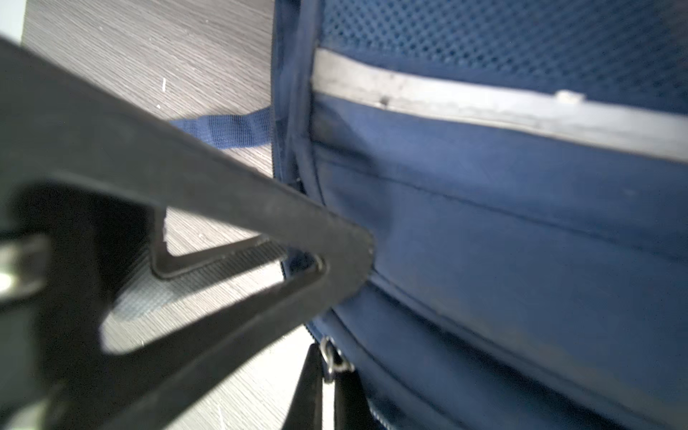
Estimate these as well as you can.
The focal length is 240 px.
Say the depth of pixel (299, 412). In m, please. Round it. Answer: 0.06 meters
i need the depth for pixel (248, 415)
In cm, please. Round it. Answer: 20 centimeters
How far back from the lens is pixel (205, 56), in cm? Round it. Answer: 19 centimeters
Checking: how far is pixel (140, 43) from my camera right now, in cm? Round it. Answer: 22 centimeters
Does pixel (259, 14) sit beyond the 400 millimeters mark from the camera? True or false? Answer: false
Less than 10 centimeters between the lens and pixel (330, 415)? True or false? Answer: true
